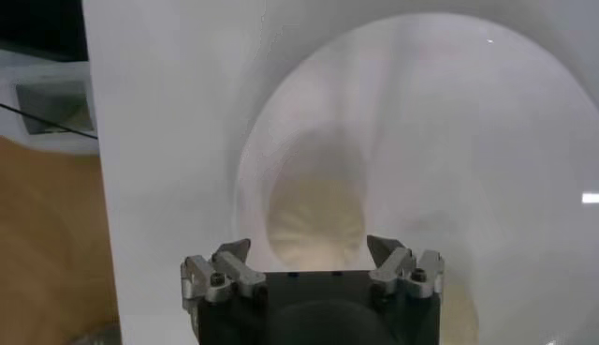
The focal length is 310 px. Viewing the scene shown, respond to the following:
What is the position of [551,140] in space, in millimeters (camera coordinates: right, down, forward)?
(216, -32, 263)

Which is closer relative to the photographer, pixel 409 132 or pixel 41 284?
pixel 409 132

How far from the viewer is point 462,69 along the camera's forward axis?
259mm

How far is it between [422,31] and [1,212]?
1370 millimetres

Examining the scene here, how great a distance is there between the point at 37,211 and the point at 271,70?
1165 millimetres

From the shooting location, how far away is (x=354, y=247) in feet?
0.90

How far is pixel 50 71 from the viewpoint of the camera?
29.20 inches

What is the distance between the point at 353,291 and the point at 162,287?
0.20 metres

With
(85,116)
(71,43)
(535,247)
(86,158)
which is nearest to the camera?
(535,247)

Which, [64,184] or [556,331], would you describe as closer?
[556,331]

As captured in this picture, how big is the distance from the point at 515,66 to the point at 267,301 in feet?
0.88

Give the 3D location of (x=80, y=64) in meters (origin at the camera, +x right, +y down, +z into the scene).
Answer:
(-0.537, -0.276, 0.742)

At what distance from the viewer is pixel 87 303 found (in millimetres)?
1056

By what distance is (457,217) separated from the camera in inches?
10.96

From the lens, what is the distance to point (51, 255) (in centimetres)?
104.1

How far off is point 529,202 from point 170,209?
0.32m

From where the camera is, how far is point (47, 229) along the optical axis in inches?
40.68

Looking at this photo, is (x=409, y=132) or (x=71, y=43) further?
(x=71, y=43)

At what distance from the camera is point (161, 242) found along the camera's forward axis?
278 millimetres

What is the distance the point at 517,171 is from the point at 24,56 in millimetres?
1012

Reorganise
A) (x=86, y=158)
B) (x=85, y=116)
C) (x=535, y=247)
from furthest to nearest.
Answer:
1. (x=86, y=158)
2. (x=85, y=116)
3. (x=535, y=247)

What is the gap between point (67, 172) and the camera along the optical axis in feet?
3.33

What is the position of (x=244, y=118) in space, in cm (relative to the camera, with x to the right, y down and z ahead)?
(-5.0, -5.2, 27.4)
